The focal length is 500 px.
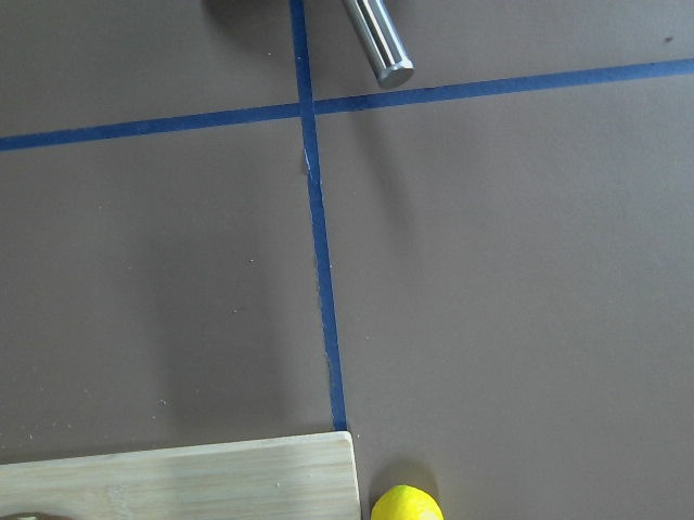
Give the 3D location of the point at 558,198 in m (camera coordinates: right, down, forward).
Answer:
(0.150, -0.042, 0.357)

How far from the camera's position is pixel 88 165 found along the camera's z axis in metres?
0.366

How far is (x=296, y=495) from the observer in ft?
1.193

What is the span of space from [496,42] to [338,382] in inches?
10.56

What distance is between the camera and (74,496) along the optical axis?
364 millimetres

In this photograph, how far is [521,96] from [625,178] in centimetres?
9.4

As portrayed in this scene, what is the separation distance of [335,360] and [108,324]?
0.170 meters

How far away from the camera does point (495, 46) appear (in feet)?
1.161

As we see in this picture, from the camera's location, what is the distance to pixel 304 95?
1.178 feet

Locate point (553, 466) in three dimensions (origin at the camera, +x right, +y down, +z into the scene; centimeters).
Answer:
(15.0, 15.2, 36.5)

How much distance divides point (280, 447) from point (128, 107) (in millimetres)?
270

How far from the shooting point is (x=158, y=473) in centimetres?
36.2

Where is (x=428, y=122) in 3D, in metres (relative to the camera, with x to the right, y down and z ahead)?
(0.057, -0.097, 0.357)

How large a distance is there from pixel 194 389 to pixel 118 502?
97mm

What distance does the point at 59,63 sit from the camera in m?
0.363

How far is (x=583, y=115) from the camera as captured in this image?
354mm

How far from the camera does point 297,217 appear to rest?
0.363 metres

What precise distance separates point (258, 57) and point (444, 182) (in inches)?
6.30
